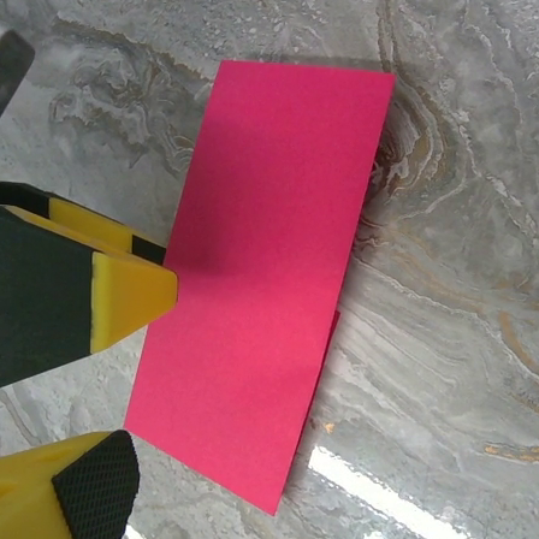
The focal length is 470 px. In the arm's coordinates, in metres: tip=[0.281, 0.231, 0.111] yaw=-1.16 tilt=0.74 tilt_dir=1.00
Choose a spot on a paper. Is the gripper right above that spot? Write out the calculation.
Paper: at (262, 272)
Where the gripper would land: (460, 397)
Gap right in the image ≈ -0.082 m
Gap up in the image ≈ 0.053 m
Image right, in the arm's axes = (cos(yaw), sin(yaw)) = (cos(-1.16), sin(-1.16)) = (0.399, -0.917)
Image up, in the arm's axes = (-sin(yaw), cos(yaw)) = (0.917, 0.399)
Move = gap right × image right + gap up × image up = -0.082 × (0.399, -0.917) + 0.053 × (0.917, 0.399) = (0.016, 0.096) m
Goal = tip + move = (0.281, 0.231) + (0.016, 0.096) = (0.297, 0.327) m
Distance to move = √(0.016² + 0.096²) = 0.097 m
Lined up (within 0.02 m)? 0.097 ≥ 0.02, so no
